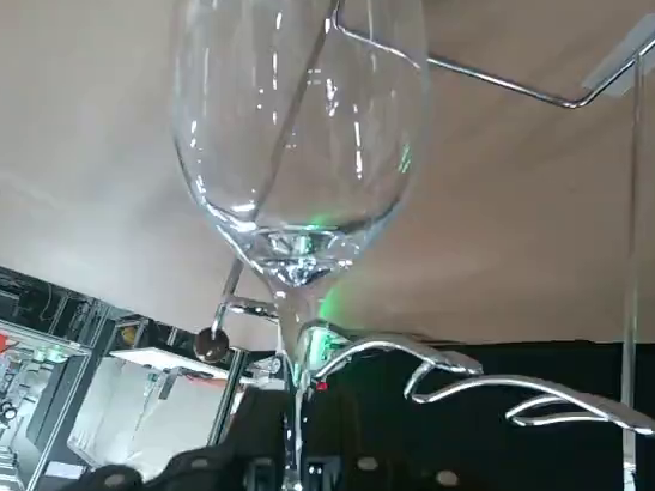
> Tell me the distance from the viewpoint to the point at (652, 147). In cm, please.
about 37.8cm
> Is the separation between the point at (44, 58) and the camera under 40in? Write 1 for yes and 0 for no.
1
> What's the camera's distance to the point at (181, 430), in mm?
about 3350mm
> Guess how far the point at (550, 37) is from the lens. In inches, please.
about 12.4in
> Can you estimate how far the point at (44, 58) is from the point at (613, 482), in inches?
about 52.6in
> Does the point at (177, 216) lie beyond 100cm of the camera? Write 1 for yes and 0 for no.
0
